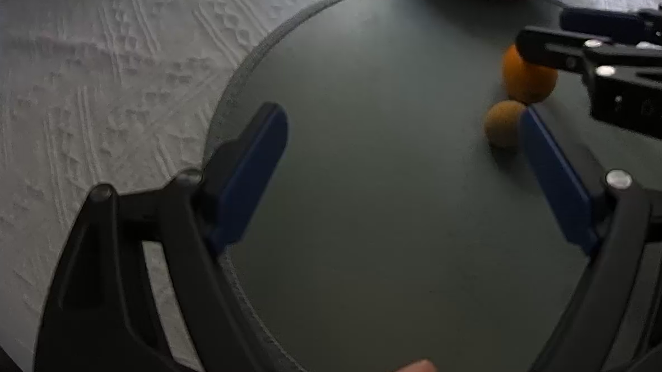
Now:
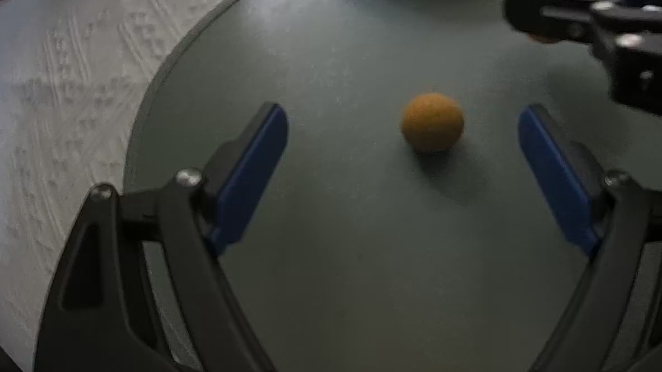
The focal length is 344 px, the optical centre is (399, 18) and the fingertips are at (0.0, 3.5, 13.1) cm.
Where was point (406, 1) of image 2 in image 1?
[475, 31]
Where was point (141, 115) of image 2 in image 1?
[227, 97]
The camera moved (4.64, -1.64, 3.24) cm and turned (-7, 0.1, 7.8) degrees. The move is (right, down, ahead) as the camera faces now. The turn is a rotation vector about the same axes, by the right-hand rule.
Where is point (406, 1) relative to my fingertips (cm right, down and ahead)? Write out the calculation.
Match in image 1: (475, 31)
Lens distortion: small
With the camera's turn undone = (475, 31) rotated by (7, -0.1, -7.8) degrees = (473, -21)
Shift in x = 473 − 406 = 67 px
Pixels from centre = 473 − 399 = 74 px
Depth = (focal length × move right − pixels from centre × move ahead) ÷ shift = (344 × 4.64 − 74 × 3.24) ÷ 67 = (1596.16 − 239.76) ÷ 67 = 1356.4 ÷ 67 = 20.2 cm
Right of the camera = (x − centre x) × depth ÷ focal length = (406 − 399) × 20.2 ÷ 344 = 0.4 cm
Down from the camera = (y − centre y) × depth ÷ focal length = (1 − 18) × 20.2 ÷ 344 = -1.0 cm
Offset = (right, down, depth) − fingertips = (0.4, -1.0, 20.2) − (0.0, 3.5, 13.1) = (0.4, -4.5, 7.1) cm
Between the fingers? no
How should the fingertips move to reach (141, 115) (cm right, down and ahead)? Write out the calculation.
Match in image 1: (227, 97)
Lens distortion: too large to triangulate
Depth ≈ 13.6 cm
Right of the camera ≈ -13.4 cm
Down from the camera ≈ 5.1 cm
Offset = (right, down, depth) − fingertips = (-13.4, 5.1, 13.6) − (0.0, 3.5, 13.1) = (-13.4, 1.6, 0.5) cm
Between the fingers? no
